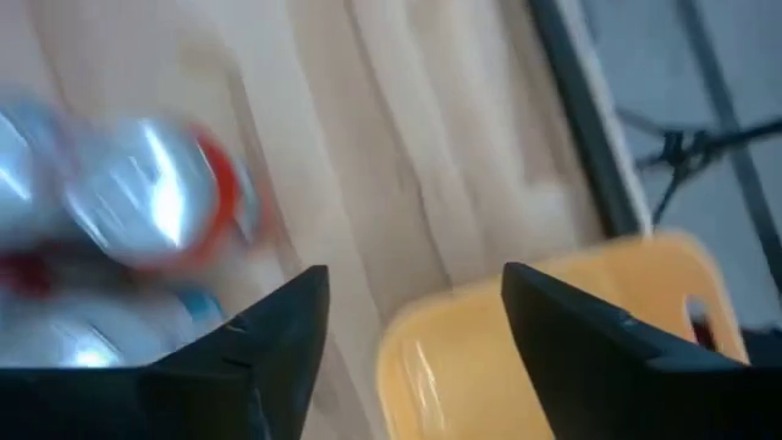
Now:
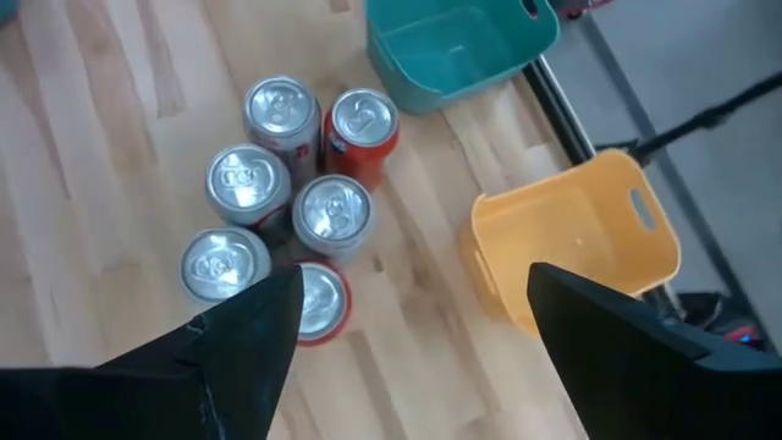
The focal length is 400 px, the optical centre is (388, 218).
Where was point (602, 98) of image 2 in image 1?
[672, 59]
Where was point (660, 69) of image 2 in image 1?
[758, 21]
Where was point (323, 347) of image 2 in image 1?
out of view
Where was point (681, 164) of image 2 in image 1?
[759, 148]
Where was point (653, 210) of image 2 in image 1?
[726, 349]
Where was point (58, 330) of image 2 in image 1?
out of view
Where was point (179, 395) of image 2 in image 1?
on the gripper
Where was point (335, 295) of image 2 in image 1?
out of view
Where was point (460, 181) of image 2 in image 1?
[407, 246]
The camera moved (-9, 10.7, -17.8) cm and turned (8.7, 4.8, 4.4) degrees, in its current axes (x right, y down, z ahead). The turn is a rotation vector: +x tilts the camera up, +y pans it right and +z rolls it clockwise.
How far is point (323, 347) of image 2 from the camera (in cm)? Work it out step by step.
Same point in image 1: out of view, so can't triangulate
Depth ≈ 39.2 cm
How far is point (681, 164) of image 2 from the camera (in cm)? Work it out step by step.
Same point in image 1: (759, 148)
Lens distortion: small
Corrected for the turn = (759, 148) rotated by (-8.7, -4.8, -4.4) degrees = (691, 188)
Shift in y = 188 - 164 = 24 px
Pixels from centre = 188 - 218 = -30 px
Depth = (focal length * move down - pixels from centre * move ahead) / shift = (400 * 10.7 - (-30) * (-17.8)) / 24 = (4280 - 534) / 24 = 3746 / 24 = 156.1 cm
